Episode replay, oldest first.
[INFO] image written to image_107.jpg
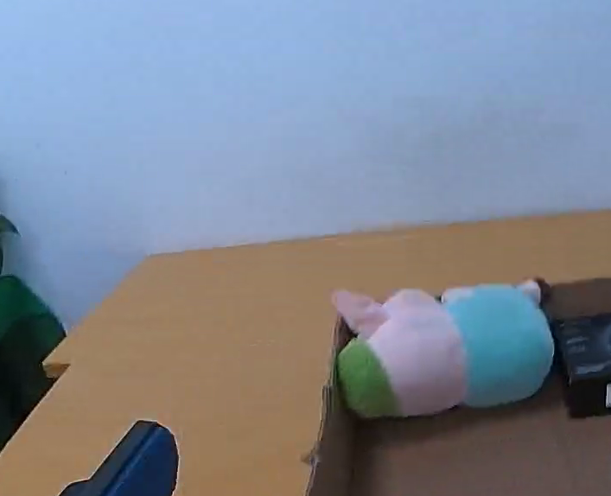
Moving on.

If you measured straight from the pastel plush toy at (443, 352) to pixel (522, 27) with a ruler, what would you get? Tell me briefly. Looks like 0.668 metres.
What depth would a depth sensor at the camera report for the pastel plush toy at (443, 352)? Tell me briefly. The pastel plush toy at (443, 352) sits about 0.401 metres away.
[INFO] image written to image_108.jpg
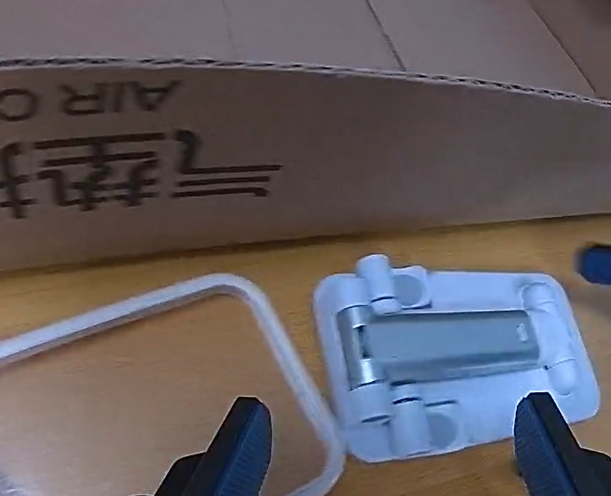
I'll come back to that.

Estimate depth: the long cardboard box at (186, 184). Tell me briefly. It's roughly 0.142 metres from the lens.
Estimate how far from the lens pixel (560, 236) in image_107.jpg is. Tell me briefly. It's roughly 0.802 metres from the lens.
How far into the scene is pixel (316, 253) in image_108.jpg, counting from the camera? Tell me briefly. 0.197 metres.
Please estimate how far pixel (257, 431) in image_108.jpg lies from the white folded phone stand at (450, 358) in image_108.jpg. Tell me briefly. It's about 0.080 metres.
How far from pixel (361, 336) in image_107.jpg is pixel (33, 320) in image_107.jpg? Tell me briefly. Close to 1.008 metres.
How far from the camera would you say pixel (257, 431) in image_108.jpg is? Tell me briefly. It's about 0.107 metres away.
